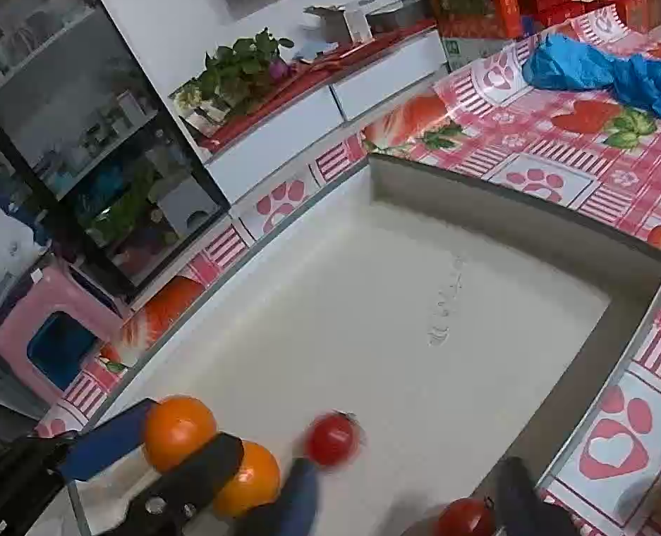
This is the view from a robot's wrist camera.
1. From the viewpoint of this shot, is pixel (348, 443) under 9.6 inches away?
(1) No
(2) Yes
(2)
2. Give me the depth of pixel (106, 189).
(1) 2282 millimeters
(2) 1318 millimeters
(2)
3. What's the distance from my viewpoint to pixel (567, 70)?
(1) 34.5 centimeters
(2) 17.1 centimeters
(1)
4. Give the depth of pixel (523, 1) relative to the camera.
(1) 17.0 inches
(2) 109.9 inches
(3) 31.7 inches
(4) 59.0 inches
(4)
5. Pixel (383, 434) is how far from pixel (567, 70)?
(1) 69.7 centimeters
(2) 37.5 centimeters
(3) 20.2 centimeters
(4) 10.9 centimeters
(2)
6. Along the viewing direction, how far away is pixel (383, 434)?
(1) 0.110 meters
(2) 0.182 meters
(2)
